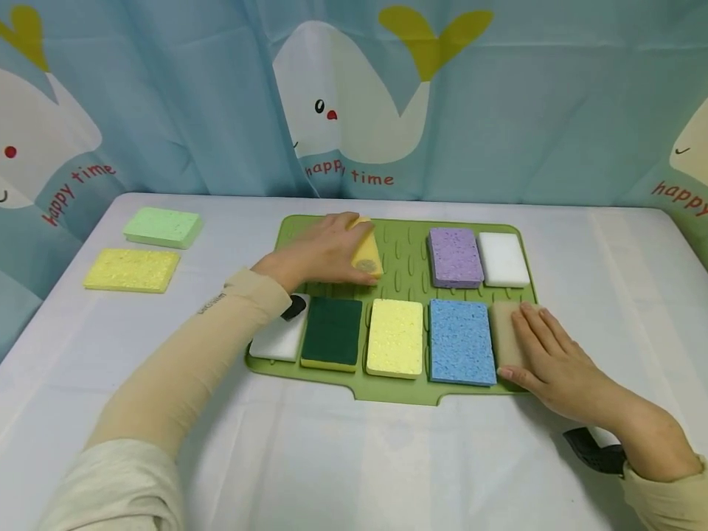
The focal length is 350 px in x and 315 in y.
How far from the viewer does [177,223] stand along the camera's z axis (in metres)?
0.577

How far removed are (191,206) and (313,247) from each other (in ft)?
1.081

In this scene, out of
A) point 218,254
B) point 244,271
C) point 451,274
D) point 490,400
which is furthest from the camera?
point 218,254

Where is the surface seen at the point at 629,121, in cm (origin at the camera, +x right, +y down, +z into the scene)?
(37.6, -21.8, 48.3)

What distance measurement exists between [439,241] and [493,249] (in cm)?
8.1

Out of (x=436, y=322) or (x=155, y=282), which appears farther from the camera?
(x=155, y=282)

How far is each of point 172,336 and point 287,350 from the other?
0.567 feet

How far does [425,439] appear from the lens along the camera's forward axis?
1.334ft

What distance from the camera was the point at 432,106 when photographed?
47.1 centimetres

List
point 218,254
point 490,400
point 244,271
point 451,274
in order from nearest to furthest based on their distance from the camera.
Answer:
point 244,271
point 490,400
point 451,274
point 218,254

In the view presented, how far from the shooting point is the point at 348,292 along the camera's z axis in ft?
1.706

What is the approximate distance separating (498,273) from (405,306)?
0.503 feet

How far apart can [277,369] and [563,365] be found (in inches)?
13.21

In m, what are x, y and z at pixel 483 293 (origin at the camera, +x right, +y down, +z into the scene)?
(0.190, 0.045, 0.515)

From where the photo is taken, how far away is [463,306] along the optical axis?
0.482m

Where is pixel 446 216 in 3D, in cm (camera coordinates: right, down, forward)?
(16.0, -9.5, 61.1)

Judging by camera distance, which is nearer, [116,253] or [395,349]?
[395,349]

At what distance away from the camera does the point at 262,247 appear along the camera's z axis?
1.994ft

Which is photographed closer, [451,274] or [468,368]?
[468,368]

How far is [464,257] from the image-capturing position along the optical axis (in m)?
0.524

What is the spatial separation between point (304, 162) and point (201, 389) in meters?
0.426

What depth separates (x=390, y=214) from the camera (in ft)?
1.965

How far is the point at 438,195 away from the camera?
0.635 m
